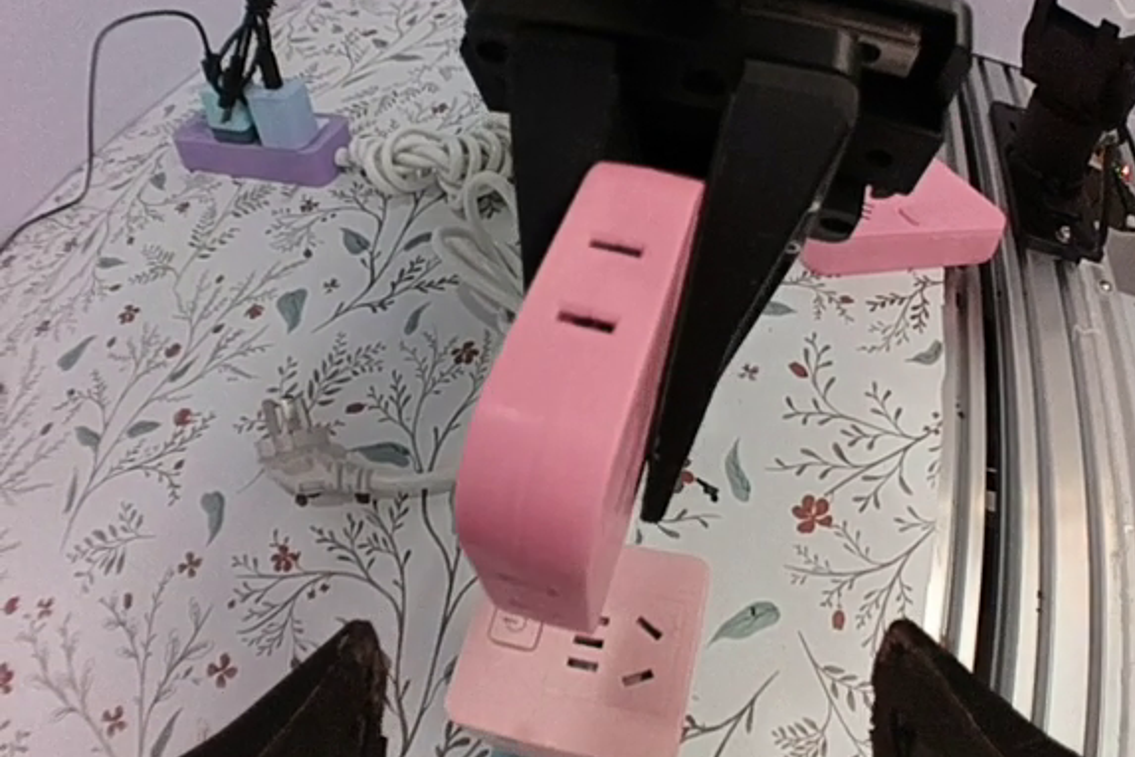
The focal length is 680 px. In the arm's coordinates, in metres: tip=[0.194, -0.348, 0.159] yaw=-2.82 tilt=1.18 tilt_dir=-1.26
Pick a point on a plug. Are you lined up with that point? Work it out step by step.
Plug: pixel (284, 117)
Spot straight below the gripper: (621, 728)
Gap right in the image ≈ -0.226 m
Gap up in the image ≈ 0.340 m
Image right, in the arm's axes = (cos(yaw), sin(yaw)) = (cos(-2.82), sin(-2.82)) = (-0.949, -0.316)
Image up, in the arm's axes = (-sin(yaw), cos(yaw)) = (0.316, -0.949)
Move = gap right × image right + gap up × image up = -0.226 × (-0.949, -0.316) + 0.340 × (0.316, -0.949) = (0.322, -0.251) m
New position = tip + move = (0.194, -0.348) + (0.322, -0.251) = (0.516, -0.599) m
Length of the move = √(0.322² + (-0.251)²) = 0.408 m
Lined up (within 0.02 m)? 0.408 ≥ 0.02, so no
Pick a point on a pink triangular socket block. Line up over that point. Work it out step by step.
Pink triangular socket block: pixel (939, 226)
Spot straight below the gripper: (621, 728)
Gap right in the image ≈ 0.184 m
Gap up in the image ≈ 0.264 m
Image right, in the arm's axes = (cos(yaw), sin(yaw)) = (cos(-2.82), sin(-2.82)) = (-0.949, -0.316)
Image up, in the arm's axes = (-sin(yaw), cos(yaw)) = (0.316, -0.949)
Move = gap right × image right + gap up × image up = 0.184 × (-0.949, -0.316) + 0.264 × (0.316, -0.949) = (-0.091, -0.309) m
New position = tip + move = (0.194, -0.348) + (-0.091, -0.309) = (0.103, -0.657) m
Length of the move = √((-0.091)² + (-0.309)²) = 0.322 m
Lined up before moving (within 0.02 m)? 0.322 ≥ 0.02, so no
